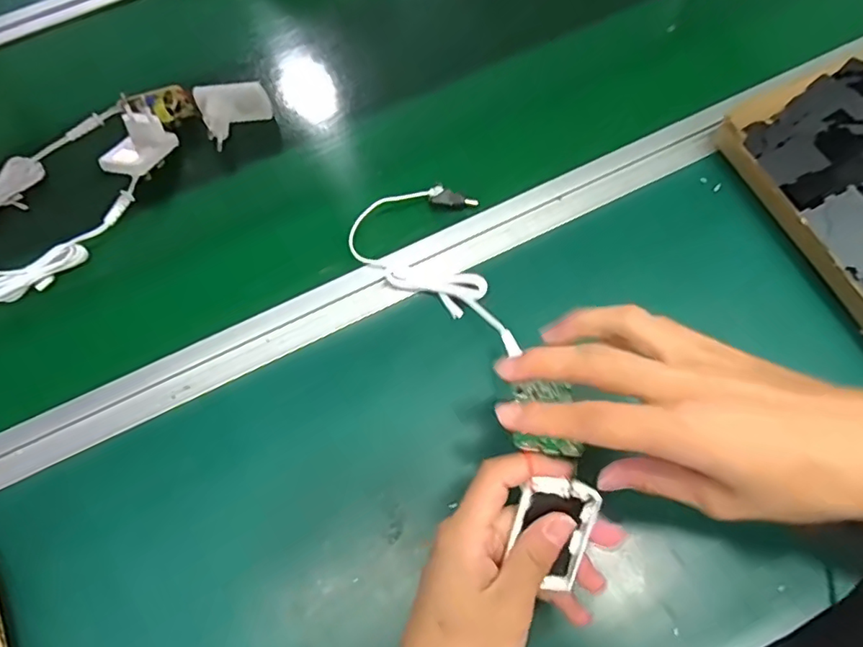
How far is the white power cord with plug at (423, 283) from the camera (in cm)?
40.1
